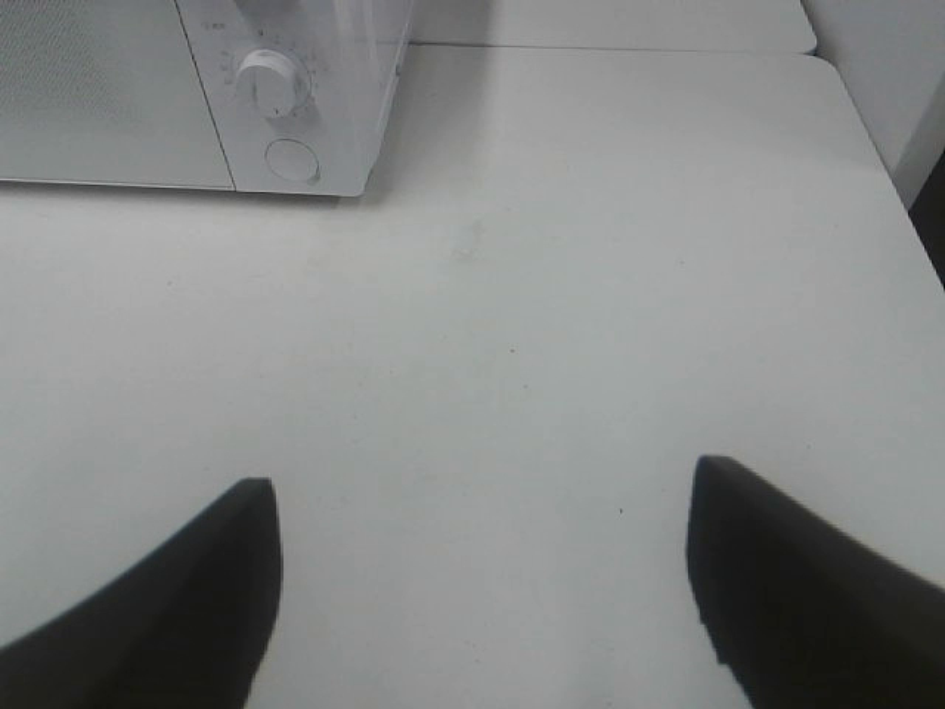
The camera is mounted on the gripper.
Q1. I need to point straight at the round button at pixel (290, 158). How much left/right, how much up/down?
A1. left by 11.4 cm; up by 0.1 cm

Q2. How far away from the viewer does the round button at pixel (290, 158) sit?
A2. about 49.5 cm

